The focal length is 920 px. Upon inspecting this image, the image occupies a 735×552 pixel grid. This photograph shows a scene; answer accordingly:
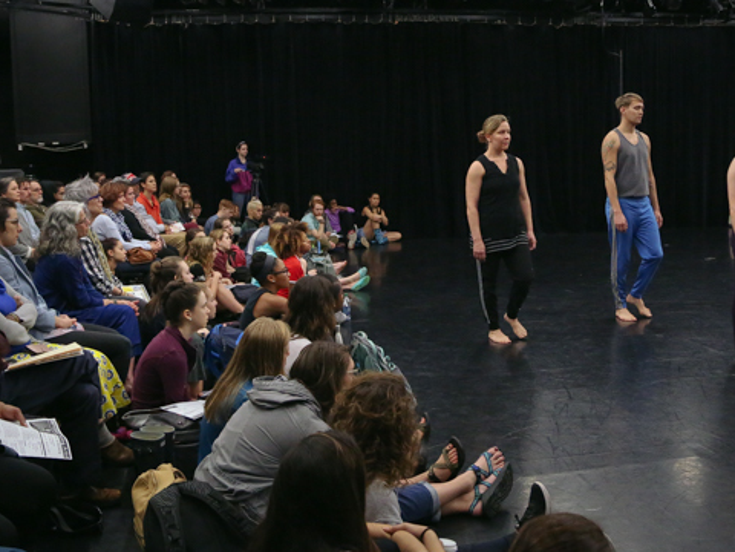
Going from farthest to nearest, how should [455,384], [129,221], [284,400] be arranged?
[129,221] → [455,384] → [284,400]

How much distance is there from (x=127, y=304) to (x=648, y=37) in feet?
34.0

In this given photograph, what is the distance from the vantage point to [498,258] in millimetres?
5163

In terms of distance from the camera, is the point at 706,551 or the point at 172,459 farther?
the point at 172,459

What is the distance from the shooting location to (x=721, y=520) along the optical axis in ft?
8.93

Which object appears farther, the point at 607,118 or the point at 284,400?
the point at 607,118

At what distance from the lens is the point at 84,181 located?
6038 mm

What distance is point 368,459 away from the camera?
7.51 ft

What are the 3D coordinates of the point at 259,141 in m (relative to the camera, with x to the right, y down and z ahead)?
(-1.43, -1.78, 12.20)

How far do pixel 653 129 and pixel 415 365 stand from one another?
376 inches

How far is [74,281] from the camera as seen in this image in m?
4.26

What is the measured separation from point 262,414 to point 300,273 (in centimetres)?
285

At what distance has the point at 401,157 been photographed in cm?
1269

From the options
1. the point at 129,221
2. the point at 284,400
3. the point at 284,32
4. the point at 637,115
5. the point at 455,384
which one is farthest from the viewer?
the point at 284,32

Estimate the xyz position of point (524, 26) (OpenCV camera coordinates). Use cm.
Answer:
(215, -341, 1249)

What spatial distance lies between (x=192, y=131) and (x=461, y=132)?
3.64 m

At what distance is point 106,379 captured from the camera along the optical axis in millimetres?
3612

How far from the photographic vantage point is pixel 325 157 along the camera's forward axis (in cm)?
1243

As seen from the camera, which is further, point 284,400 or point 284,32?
point 284,32

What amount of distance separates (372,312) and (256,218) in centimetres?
310

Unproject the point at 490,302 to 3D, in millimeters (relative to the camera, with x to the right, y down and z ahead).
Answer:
(709, 154, 5250)

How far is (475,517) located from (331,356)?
720 millimetres

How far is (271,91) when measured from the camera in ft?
39.9
